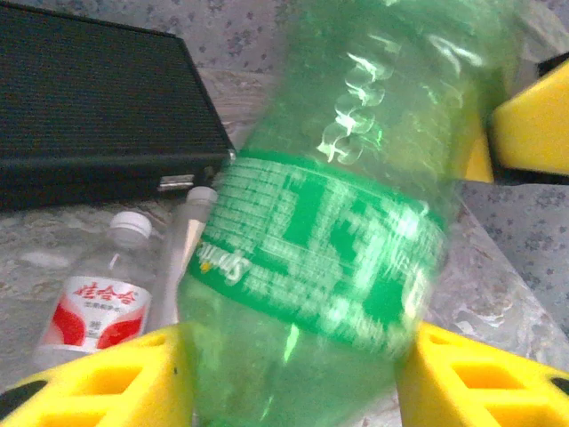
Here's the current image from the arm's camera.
### What's the z-distance of the spot at pixel 108,254 from the camera?
26.3cm

### is the spot at pixel 452,240 nearer to camera compared to the spot at pixel 506,65
no

### How far does the spot at pixel 512,216 sit from the spot at pixel 58,127?
77.2cm

### Quick one: depth of the spot at pixel 260,83?
57.8cm

### farther from camera: the spot at pixel 512,216 than the spot at pixel 311,334?
yes

### What is the direct line distance between the spot at pixel 506,65 and the spot at pixel 108,254?
26.9cm

### Camera-to-spot at pixel 58,127 range?
28.0cm

### need distance the spot at pixel 452,240 to the spot at pixel 260,83
41.7cm

